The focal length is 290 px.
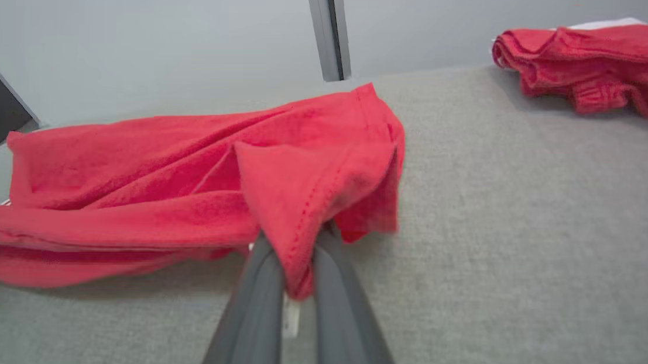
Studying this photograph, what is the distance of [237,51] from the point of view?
63.0cm

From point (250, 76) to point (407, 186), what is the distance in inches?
23.24

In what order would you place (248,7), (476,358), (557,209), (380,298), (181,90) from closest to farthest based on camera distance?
1. (476,358)
2. (380,298)
3. (557,209)
4. (248,7)
5. (181,90)

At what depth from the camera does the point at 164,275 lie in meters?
0.17

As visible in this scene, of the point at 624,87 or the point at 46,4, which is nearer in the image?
the point at 624,87

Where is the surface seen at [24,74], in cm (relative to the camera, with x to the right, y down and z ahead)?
(-90.1, -32.5, 75.9)

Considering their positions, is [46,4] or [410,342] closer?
[410,342]

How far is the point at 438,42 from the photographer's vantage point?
0.57 m

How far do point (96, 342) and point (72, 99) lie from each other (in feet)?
3.20

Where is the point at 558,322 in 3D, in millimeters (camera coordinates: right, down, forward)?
(98, 59, 124)

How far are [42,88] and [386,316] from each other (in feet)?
3.81

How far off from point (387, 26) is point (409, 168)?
470 mm

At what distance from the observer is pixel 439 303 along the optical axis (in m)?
0.14

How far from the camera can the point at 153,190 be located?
193mm

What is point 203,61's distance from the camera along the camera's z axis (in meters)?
0.66

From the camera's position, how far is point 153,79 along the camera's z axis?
0.71 metres

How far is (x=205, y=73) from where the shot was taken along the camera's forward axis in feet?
2.23

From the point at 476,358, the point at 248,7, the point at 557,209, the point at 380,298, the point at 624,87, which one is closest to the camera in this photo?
the point at 476,358

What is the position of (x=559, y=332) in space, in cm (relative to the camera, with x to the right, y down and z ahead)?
(9.7, 6.2, 12.2)

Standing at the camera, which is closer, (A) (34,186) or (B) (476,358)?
(B) (476,358)

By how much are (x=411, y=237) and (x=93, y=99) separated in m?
1.00

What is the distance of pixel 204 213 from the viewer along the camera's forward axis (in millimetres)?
155
